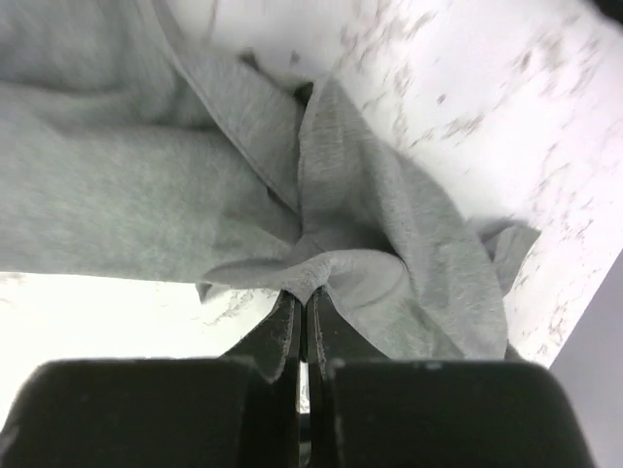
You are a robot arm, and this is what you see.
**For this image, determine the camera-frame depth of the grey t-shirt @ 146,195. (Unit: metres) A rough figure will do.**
0.22

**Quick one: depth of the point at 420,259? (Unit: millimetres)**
288

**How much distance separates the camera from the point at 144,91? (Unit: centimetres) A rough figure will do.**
21

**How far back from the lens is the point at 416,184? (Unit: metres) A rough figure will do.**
0.28

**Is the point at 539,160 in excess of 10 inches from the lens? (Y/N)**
Y.

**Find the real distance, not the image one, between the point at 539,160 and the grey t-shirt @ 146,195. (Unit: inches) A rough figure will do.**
13

